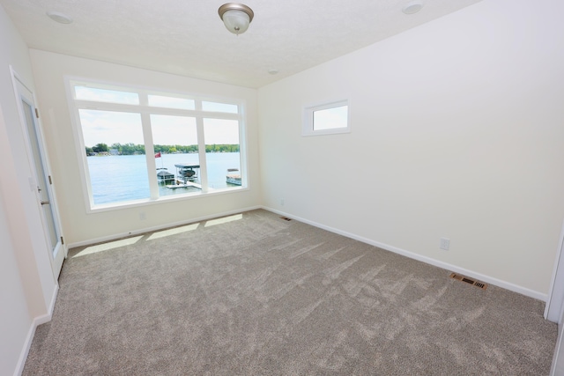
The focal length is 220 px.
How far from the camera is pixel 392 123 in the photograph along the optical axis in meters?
2.83

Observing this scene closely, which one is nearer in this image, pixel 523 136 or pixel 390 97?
pixel 523 136

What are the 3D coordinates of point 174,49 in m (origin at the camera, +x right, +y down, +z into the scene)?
(-1.41, -1.80, 2.89)

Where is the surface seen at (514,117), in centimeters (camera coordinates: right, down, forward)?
(212, -64, 203)

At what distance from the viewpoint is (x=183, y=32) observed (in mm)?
2467

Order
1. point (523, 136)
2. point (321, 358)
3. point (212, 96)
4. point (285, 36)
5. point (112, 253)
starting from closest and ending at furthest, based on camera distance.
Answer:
point (321, 358)
point (523, 136)
point (285, 36)
point (112, 253)
point (212, 96)

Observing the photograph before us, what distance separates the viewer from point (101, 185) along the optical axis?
359 cm

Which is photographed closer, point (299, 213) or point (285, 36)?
point (285, 36)

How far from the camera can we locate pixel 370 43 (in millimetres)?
2873

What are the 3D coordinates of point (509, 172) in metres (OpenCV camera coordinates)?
(2.15, -0.15, 2.10)

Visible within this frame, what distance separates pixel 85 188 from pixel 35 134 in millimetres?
917

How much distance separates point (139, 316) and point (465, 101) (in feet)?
12.2

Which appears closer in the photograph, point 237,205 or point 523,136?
point 523,136

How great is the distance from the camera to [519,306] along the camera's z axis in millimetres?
1966

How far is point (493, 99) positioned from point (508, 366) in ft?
7.14

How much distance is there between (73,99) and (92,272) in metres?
2.43

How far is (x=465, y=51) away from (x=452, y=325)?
2544 mm

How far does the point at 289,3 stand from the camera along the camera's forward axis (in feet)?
6.64

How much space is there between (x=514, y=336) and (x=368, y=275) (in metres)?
1.14

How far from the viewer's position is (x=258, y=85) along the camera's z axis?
15.4 ft

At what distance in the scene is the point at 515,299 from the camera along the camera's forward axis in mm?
2057

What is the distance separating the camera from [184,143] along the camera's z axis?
4.23 metres

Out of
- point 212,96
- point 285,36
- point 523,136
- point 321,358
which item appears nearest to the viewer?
point 321,358
